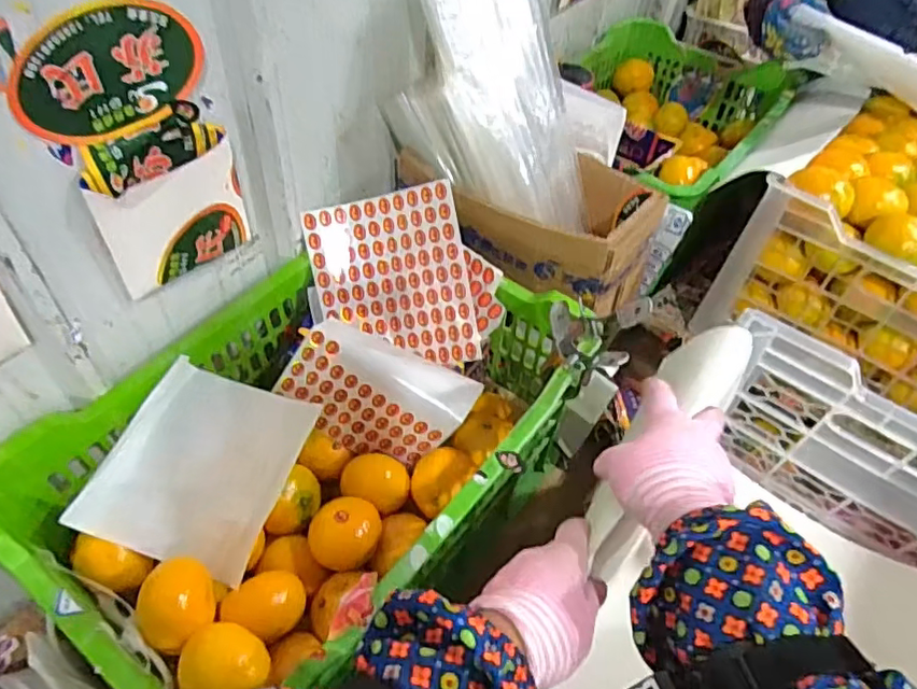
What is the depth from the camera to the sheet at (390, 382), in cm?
61.3
